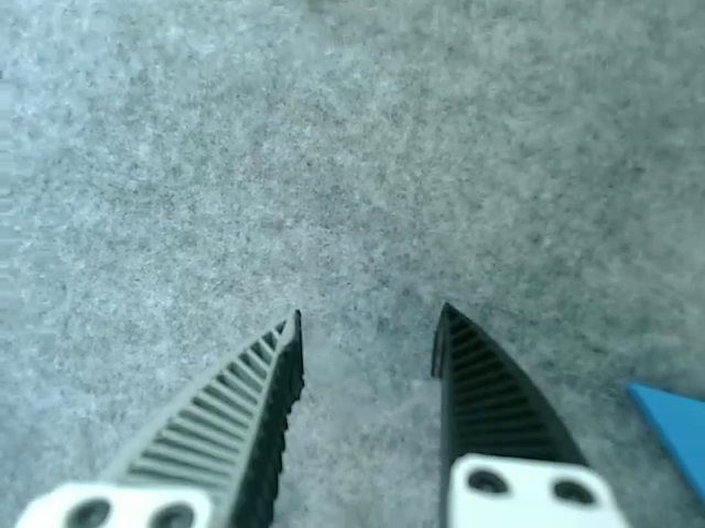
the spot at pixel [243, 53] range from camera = 6.1 inches
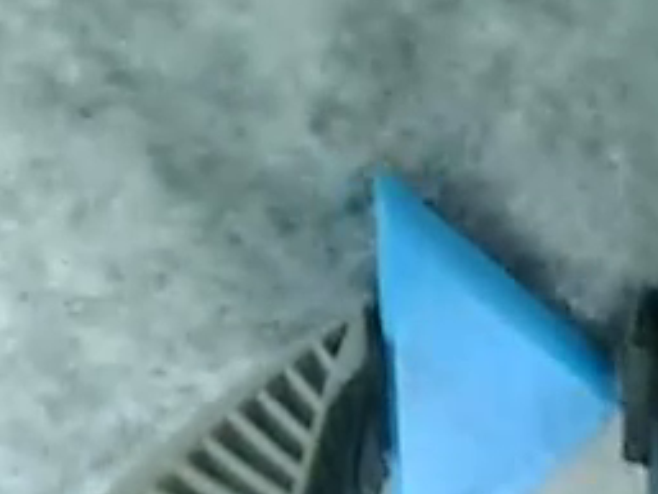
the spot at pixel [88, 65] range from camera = 3.5 inches
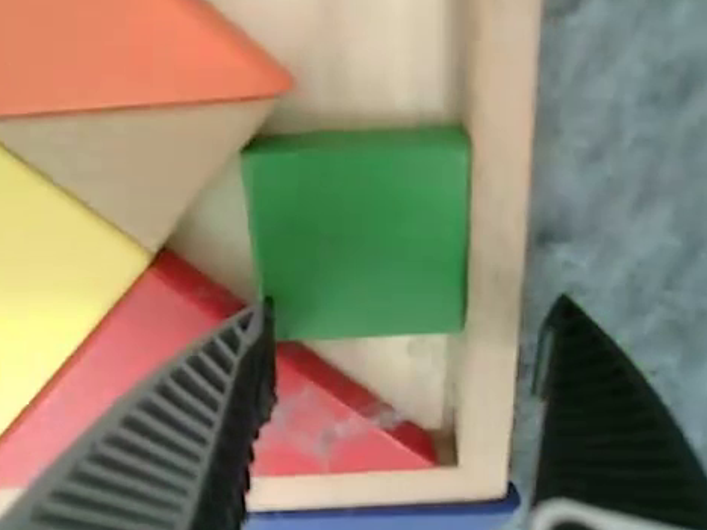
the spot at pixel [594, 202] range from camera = 4.3 inches
